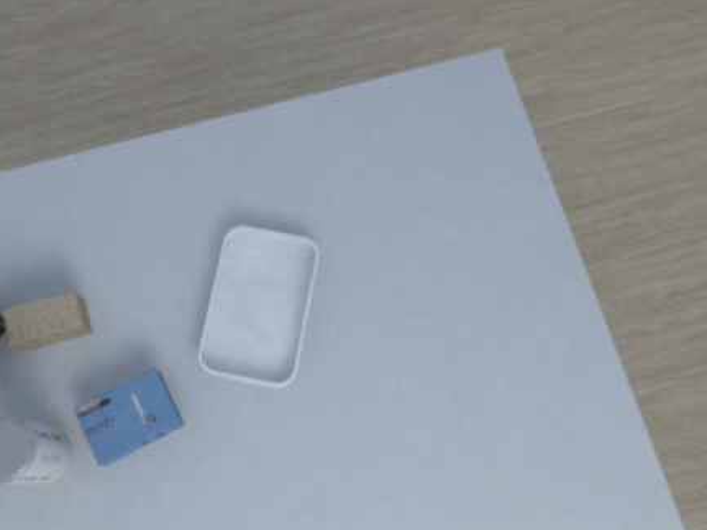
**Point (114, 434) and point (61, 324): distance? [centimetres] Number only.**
11.7

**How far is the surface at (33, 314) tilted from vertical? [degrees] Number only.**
90

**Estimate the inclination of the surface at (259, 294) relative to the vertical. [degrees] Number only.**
90

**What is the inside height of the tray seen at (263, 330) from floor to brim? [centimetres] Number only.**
1.4

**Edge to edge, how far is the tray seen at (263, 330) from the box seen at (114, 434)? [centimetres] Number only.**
4.0

